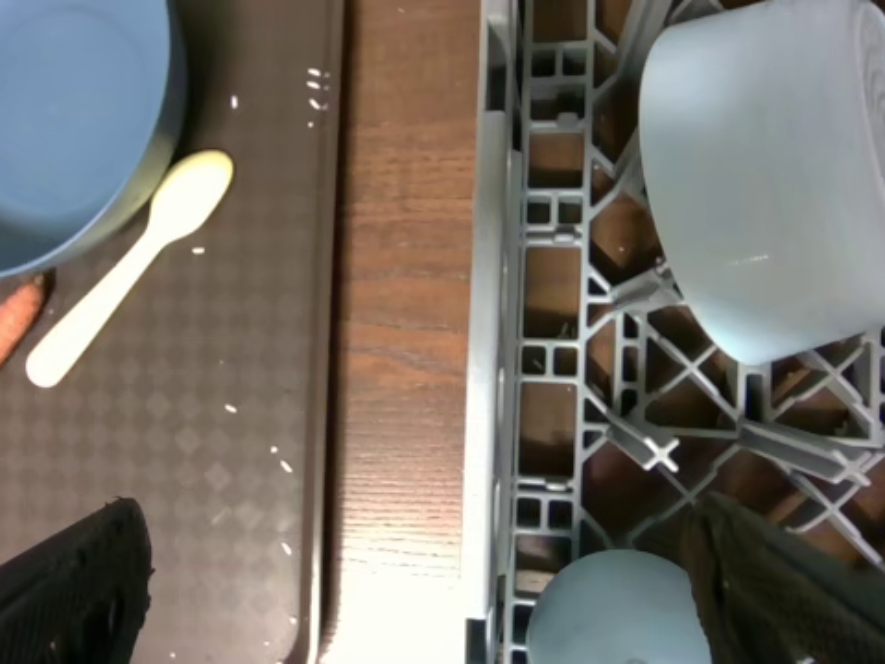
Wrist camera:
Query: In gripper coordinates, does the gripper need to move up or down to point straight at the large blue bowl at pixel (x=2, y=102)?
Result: Up
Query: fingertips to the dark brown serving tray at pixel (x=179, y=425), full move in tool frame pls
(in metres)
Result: Left 0.119 metres, down 0.104 metres, forward 0.190 metres
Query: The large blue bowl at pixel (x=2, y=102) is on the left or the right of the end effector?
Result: Left
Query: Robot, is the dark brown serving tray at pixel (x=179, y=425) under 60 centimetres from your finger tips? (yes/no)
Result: Yes
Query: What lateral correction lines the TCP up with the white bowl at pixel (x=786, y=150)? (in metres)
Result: Right 0.097 metres
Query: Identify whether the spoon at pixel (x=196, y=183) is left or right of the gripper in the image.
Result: Left
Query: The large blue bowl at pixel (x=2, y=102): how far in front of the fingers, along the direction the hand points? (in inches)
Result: 11.2 inches
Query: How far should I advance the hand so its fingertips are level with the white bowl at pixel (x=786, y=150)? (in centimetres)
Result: 8.6 centimetres
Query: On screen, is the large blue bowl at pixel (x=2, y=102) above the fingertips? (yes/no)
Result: Yes
